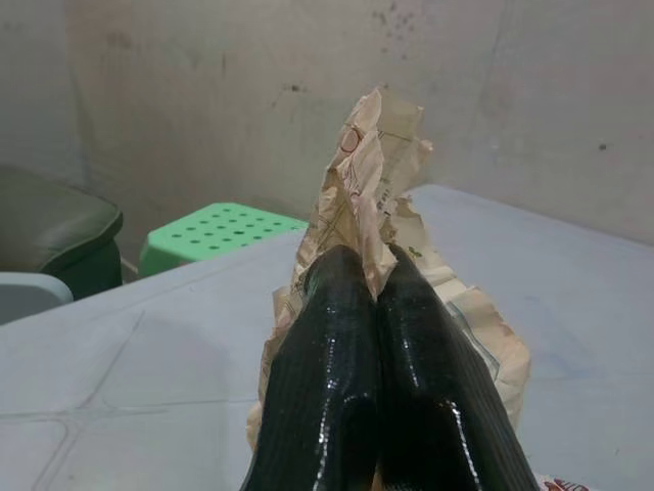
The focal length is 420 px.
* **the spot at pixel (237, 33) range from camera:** 95 centimeters
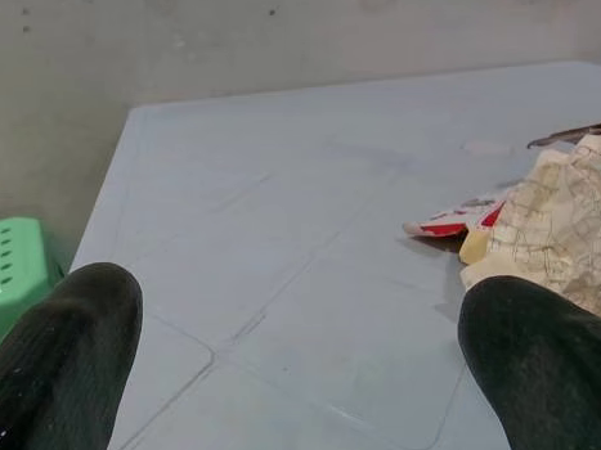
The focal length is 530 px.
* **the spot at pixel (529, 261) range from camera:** 29 centimeters
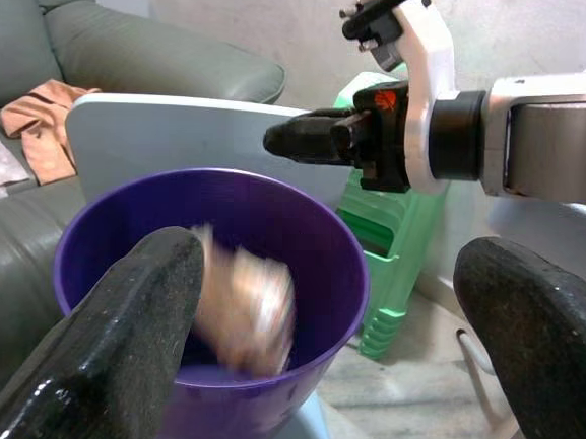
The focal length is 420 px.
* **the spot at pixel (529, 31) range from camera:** 87 centimeters
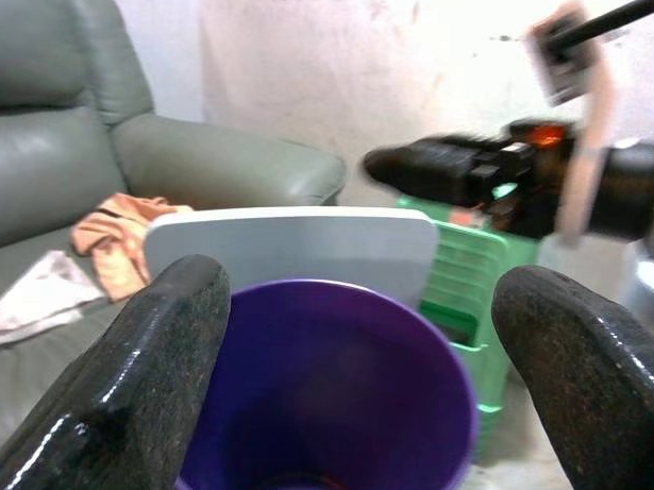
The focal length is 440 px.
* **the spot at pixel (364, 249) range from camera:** 58 centimeters
